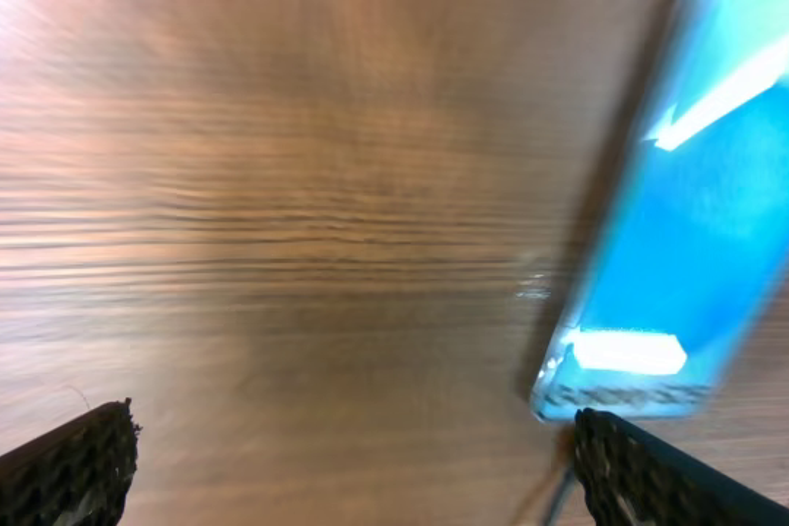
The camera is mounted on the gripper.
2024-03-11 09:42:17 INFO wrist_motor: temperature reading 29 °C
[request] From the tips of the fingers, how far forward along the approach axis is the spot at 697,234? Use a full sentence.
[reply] In the gripper's forward direction, the gap from the tips to the spot at 697,234 measures 2.1 inches.
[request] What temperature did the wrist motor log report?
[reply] 29 °C
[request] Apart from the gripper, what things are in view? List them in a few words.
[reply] shiny blue rectangular object, wooden surface, thin dark cord-like thing
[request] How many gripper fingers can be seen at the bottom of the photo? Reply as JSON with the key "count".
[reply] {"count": 2}
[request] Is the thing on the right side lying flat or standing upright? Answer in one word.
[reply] flat
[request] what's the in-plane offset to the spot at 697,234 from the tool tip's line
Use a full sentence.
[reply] To point right at the spot at 697,234, I need to shift 3.7 inches right and 0.9 inches up.
